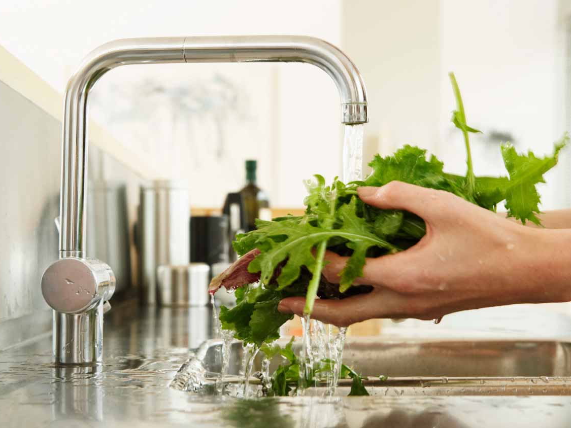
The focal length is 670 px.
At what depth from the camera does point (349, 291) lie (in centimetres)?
53

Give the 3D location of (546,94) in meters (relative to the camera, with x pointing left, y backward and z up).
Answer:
(-1.57, -4.07, 0.72)

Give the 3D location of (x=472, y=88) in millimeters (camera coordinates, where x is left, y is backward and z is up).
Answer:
(-1136, -4082, 762)

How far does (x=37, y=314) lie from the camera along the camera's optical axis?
37.7 inches

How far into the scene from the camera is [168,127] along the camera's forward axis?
15.0ft

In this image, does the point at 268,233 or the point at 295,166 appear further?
the point at 295,166

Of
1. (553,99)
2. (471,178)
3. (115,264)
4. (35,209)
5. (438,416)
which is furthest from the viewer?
(553,99)

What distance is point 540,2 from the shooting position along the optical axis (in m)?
4.09

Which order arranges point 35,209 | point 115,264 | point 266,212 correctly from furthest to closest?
1. point 266,212
2. point 115,264
3. point 35,209

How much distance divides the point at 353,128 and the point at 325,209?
0.16 m

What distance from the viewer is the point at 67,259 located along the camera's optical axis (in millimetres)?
608

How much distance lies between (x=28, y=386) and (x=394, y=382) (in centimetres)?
42

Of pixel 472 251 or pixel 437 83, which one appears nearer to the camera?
pixel 472 251

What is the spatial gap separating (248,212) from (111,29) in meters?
2.71

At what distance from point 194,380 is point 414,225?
309 mm

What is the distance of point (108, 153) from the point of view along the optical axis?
154cm

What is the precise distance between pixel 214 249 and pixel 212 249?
0.01 meters

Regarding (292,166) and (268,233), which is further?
(292,166)

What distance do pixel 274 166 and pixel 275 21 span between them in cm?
95

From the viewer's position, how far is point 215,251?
2.01 metres

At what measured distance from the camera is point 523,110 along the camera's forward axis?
408 centimetres

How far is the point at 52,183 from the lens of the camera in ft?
3.35

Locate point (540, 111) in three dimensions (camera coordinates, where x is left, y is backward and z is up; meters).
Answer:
(-1.54, -4.08, 0.62)
